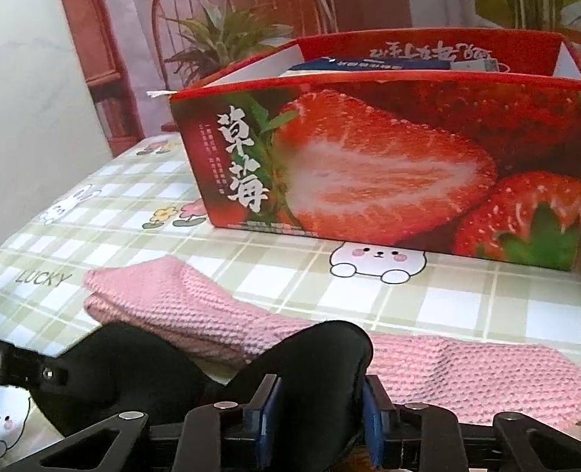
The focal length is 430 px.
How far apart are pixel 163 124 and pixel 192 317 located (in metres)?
0.787

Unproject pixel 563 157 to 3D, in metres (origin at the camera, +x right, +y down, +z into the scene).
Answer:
(0.155, -0.050, 0.213)

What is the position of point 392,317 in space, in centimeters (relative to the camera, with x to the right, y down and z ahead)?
(6.2, 4.9, 25.7)

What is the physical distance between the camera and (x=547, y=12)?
45.2cm

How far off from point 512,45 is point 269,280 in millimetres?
335

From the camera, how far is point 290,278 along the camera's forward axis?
313mm

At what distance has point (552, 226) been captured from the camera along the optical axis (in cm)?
24.0

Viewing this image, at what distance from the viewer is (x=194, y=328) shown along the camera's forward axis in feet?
0.778

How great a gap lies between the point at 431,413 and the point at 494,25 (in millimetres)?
594

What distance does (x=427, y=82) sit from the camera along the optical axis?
0.232m

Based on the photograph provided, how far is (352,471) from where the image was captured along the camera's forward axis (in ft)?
0.564

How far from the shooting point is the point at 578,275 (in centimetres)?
24.5

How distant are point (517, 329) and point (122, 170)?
0.571m

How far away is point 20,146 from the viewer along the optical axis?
1.066 metres

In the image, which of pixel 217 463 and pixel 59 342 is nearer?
pixel 217 463

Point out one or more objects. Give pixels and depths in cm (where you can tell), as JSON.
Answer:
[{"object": "pink knitted cloth", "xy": [295, 326]}, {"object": "open strawberry box", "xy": [400, 170], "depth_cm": 27.5}]

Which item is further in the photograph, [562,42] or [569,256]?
[562,42]

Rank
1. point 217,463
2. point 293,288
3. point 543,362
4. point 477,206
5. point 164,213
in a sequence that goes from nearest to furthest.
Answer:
point 217,463 < point 543,362 < point 477,206 < point 293,288 < point 164,213
